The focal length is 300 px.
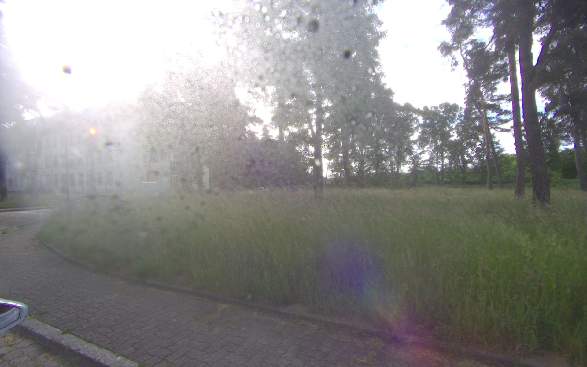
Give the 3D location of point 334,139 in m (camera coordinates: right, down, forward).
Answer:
(2.76, -3.26, 20.37)

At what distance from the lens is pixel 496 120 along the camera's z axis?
45.6m

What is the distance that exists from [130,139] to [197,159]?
27542 millimetres

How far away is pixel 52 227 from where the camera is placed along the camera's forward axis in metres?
8.56

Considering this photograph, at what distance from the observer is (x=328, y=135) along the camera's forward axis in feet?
67.0

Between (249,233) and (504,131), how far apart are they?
5050 cm

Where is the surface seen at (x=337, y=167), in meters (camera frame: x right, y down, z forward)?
(7.52, -3.60, 51.70)

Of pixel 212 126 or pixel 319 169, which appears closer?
pixel 319 169

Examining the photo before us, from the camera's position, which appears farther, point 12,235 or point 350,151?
point 350,151

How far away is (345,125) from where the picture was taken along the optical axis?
1882 cm

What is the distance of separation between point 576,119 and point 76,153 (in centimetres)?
6591

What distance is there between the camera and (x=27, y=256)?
21.1 feet

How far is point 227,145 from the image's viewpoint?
2806 centimetres

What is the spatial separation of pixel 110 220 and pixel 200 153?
64.8 feet

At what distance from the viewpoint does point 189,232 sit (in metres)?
5.42

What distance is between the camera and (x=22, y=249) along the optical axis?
727 centimetres

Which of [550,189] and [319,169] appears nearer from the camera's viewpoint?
[550,189]

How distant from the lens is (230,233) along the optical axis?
4704mm

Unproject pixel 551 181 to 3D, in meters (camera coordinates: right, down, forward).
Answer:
(8.47, -0.24, 9.88)

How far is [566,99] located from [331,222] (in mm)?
8920

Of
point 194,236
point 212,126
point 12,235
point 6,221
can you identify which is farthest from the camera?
point 212,126

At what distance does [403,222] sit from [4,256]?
8.15 metres

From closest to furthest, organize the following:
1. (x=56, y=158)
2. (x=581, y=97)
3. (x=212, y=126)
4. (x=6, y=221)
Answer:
(x=581, y=97) < (x=6, y=221) < (x=212, y=126) < (x=56, y=158)
